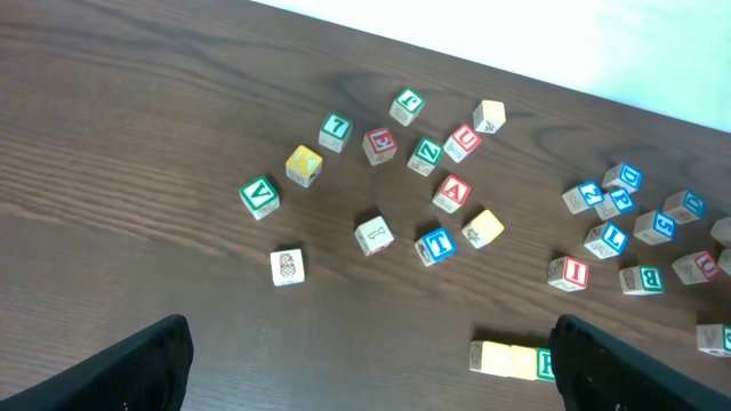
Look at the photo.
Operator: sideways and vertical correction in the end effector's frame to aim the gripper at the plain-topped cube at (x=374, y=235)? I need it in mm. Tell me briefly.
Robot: Move 6mm right and 130mm down.
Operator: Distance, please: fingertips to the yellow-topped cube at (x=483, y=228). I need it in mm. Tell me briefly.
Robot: Approximately 352mm.
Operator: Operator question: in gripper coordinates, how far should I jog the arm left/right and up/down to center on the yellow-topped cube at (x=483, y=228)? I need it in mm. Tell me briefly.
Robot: Shift 131mm right and 137mm down.
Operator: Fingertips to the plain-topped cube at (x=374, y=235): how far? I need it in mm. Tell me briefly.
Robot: Around 299mm to the plain-topped cube at (x=374, y=235).
